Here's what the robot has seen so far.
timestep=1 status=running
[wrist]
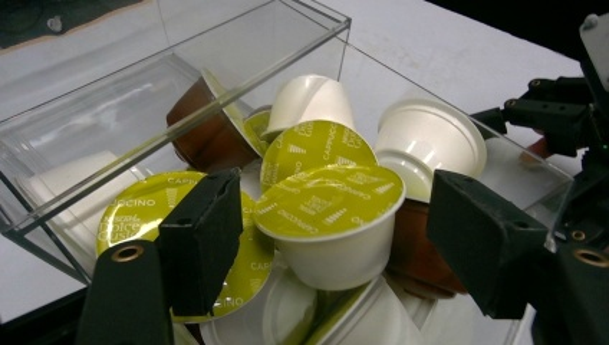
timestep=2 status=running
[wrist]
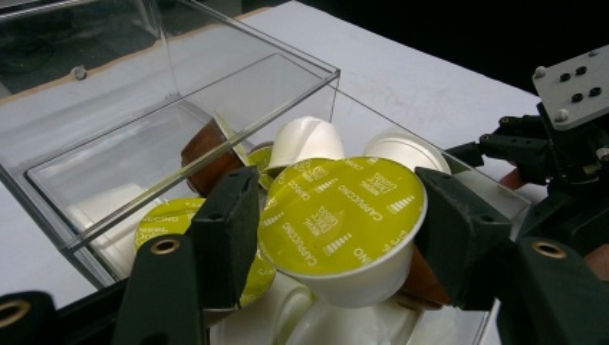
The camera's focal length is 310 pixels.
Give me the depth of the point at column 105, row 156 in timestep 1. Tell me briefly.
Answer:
Roughly 0.122 m from the viewpoint.
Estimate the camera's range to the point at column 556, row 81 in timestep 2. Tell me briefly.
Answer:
0.187 m, roughly.
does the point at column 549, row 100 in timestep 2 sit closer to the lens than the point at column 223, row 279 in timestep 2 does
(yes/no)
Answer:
no
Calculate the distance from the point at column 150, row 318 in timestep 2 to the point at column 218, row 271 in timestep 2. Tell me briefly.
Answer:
Just about 0.024 m.
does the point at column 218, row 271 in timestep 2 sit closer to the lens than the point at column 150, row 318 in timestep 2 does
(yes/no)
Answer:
no
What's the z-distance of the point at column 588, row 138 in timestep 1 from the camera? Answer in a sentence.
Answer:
Its depth is about 0.195 m.
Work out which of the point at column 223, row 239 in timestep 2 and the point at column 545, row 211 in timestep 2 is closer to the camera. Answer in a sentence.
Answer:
The point at column 223, row 239 in timestep 2 is nearer the lens.
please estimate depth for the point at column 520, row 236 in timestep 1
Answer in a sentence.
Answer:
That's 0.060 m.
